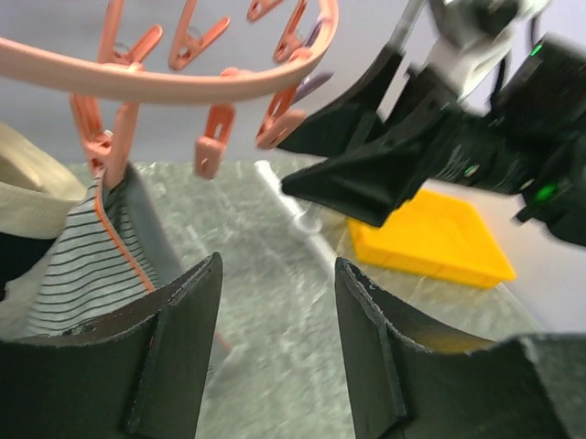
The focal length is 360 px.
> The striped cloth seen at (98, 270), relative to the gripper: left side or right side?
left
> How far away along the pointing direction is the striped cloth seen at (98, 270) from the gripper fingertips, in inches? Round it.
2 inches
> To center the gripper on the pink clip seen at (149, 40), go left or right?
left
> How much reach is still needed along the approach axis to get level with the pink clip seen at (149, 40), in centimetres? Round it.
16 centimetres
